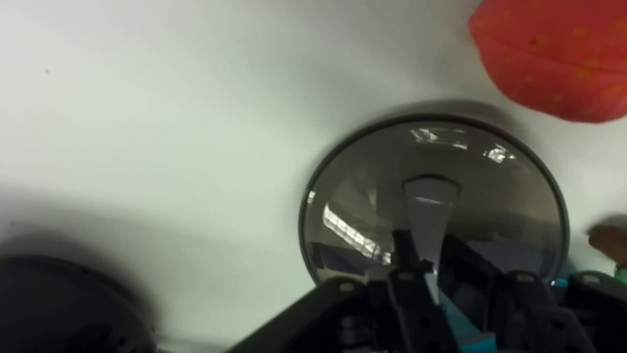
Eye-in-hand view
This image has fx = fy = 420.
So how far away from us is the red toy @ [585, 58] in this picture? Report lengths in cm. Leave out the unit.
9.6
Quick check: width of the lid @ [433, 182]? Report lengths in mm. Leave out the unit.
58
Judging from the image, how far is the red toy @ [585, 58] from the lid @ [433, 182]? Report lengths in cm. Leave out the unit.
8.1
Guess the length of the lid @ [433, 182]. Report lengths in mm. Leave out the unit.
107
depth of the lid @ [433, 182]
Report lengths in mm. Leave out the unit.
170
